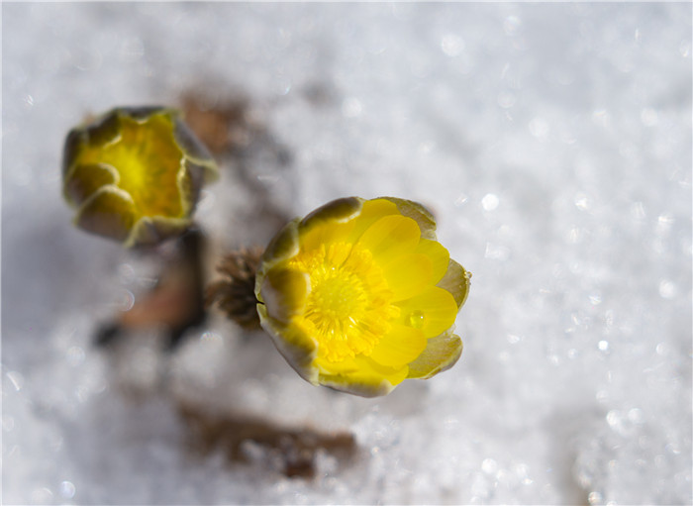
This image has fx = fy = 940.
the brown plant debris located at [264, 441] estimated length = 29 mm
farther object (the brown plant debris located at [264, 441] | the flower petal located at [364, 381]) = the brown plant debris
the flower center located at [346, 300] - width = 17 mm
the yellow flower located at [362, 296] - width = 30 mm
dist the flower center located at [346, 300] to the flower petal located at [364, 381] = 16 mm
